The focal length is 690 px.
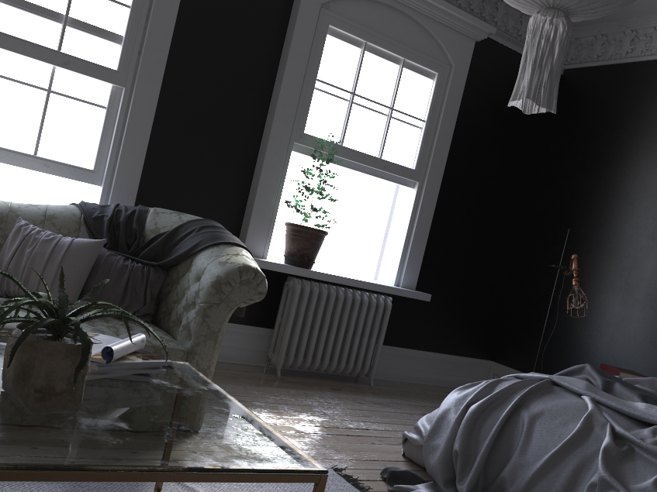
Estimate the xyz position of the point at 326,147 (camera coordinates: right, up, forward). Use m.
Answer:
(-0.01, 0.83, 5.84)

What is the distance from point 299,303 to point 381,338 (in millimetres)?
886

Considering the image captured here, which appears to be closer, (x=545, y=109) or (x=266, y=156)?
(x=545, y=109)

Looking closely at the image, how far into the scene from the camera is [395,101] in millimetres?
6174

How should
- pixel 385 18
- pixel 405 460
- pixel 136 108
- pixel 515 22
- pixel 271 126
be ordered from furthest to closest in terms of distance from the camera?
pixel 515 22
pixel 385 18
pixel 271 126
pixel 136 108
pixel 405 460

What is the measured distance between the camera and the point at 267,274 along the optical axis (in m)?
5.82

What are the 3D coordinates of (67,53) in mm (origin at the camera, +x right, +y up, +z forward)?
(-1761, 1298, 4691)

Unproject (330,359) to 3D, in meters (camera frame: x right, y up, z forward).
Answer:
(0.01, -0.98, 5.91)

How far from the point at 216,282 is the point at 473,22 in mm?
3875

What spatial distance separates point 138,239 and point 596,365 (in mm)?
4337

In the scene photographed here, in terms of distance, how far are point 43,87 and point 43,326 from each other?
3.35 m

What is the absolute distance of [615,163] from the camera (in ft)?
21.7

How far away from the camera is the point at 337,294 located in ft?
19.1

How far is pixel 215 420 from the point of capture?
207 cm

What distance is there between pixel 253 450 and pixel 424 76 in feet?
16.5

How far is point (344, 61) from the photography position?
585 cm

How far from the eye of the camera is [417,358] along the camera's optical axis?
6.79 meters

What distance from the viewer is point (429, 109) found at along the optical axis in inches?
250

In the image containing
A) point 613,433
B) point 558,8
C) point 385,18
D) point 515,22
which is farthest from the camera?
point 515,22

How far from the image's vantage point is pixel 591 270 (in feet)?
21.6

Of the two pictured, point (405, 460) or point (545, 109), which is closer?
point (545, 109)

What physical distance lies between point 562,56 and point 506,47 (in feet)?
14.7

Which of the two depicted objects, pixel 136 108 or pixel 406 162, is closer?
pixel 136 108
